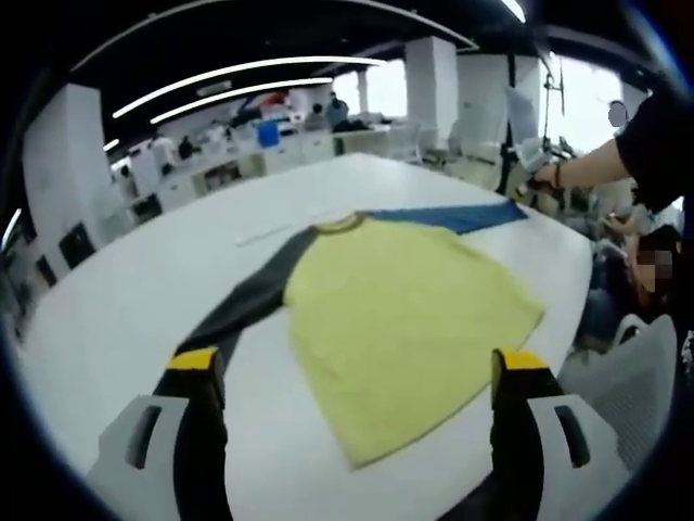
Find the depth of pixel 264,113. The depth is 4.856 m.
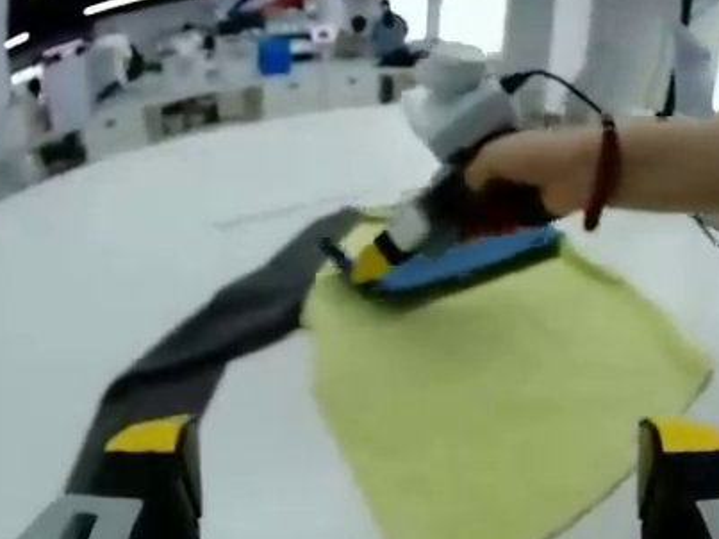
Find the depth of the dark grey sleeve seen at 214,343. The depth is 0.294 m.
